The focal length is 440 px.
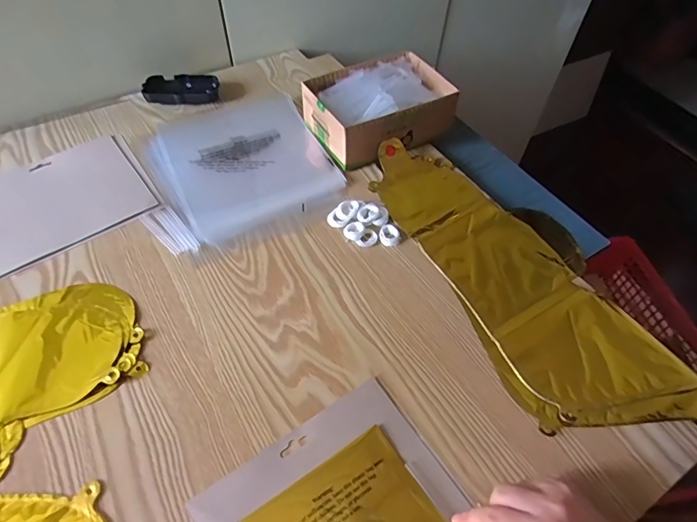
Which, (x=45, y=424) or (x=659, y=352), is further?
(x=659, y=352)

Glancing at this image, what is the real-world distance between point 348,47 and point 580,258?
2.655 feet

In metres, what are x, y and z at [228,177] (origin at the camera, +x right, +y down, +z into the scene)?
(-0.162, -0.114, 0.598)

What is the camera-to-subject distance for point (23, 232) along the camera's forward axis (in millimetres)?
533

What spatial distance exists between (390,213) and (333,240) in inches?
3.45

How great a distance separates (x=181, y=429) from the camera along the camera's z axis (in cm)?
40.1

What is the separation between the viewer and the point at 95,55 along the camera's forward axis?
2.247 feet

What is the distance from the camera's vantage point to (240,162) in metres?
0.616

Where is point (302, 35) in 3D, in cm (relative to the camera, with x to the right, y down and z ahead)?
(-11.4, -55.3, 108.5)

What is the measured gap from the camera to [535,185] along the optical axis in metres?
0.645

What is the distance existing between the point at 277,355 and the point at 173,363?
0.102m

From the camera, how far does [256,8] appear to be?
1015 mm

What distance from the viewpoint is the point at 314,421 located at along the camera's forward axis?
40.7 cm

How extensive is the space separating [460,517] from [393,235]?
30.1 cm

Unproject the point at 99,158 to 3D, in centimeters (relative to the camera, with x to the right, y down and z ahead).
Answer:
(-34.6, -14.3, 61.5)

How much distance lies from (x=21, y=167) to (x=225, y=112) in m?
0.287

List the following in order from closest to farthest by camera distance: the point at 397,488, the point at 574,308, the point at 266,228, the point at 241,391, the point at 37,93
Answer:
the point at 397,488 → the point at 241,391 → the point at 574,308 → the point at 266,228 → the point at 37,93

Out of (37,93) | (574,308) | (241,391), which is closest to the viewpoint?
(241,391)

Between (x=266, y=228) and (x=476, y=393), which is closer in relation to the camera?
(x=476, y=393)

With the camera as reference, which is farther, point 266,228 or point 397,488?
point 266,228

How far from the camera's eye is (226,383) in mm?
427

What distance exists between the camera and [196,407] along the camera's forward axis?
16.31 inches

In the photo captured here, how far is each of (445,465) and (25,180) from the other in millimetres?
619
